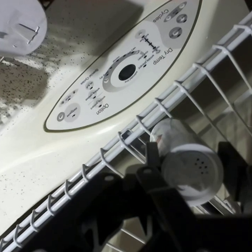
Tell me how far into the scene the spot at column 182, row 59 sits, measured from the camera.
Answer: approximately 38 cm
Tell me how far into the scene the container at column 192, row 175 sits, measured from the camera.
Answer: approximately 15 cm
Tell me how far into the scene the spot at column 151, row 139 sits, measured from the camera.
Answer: approximately 22 cm
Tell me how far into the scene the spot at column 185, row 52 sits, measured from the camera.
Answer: approximately 39 cm
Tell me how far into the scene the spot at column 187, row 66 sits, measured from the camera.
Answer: approximately 38 cm
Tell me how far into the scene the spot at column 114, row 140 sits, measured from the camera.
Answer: approximately 25 cm
